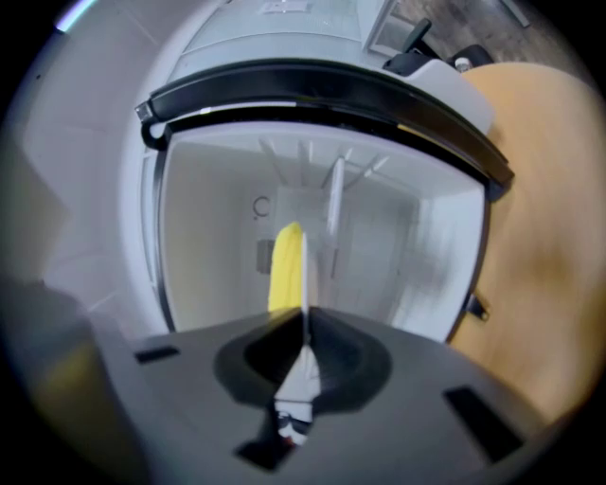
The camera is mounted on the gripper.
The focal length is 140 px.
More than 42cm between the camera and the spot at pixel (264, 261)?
No

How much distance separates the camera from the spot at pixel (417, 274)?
Around 23.6cm

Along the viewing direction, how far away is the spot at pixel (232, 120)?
Around 10.1cm

